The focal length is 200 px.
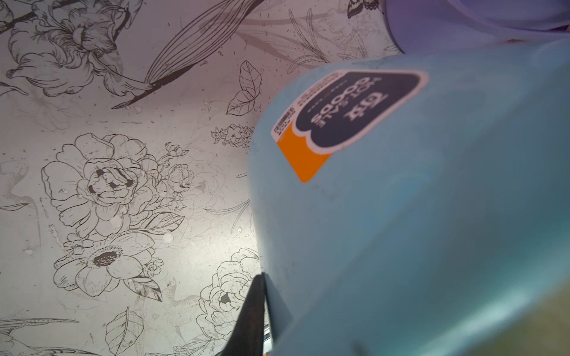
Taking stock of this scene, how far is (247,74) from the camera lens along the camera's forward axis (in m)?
0.252

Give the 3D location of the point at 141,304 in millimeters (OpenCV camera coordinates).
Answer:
(-167, 151, 248)

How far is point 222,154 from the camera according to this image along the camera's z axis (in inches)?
10.03

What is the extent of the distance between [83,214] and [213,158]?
0.482ft

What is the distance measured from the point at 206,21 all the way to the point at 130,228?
0.242 meters

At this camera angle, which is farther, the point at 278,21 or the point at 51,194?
the point at 278,21

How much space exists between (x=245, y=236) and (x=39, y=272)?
22.0 centimetres

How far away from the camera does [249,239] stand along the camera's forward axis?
0.282 meters

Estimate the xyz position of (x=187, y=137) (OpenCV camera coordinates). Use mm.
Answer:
(-106, -42, 240)

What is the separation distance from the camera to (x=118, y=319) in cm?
24.2

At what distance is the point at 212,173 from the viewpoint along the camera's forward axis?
254 millimetres

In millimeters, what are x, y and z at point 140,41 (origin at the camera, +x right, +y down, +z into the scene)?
(-144, -134, 213)

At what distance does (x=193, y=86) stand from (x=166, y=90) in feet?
0.095

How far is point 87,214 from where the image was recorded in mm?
219

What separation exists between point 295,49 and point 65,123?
0.272 meters

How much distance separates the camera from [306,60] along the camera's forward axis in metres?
0.274

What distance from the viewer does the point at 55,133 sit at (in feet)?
0.661

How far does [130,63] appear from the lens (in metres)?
0.213

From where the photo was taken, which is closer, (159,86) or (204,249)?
(159,86)

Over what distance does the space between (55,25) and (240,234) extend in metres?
0.280
